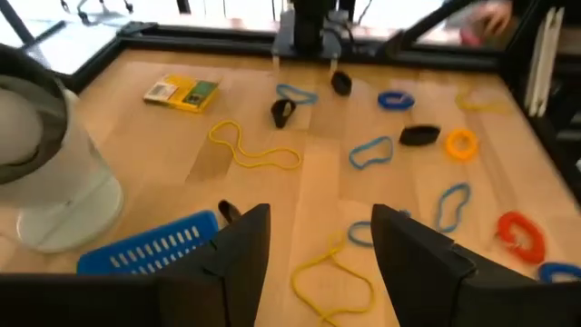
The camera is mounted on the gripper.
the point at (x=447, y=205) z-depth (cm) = 34.2
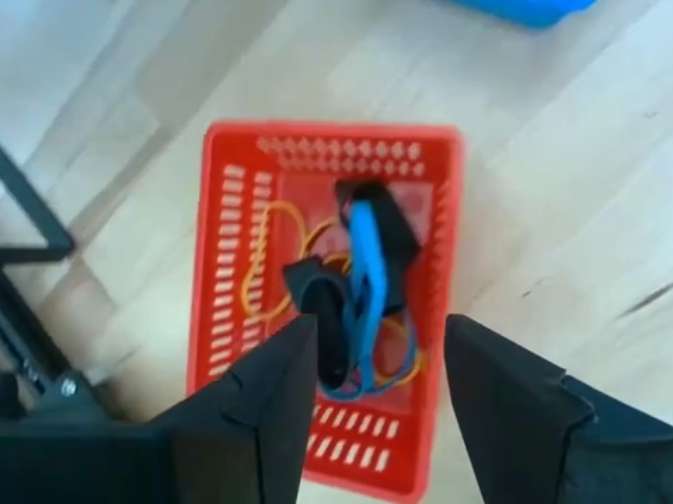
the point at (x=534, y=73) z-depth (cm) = 21.7
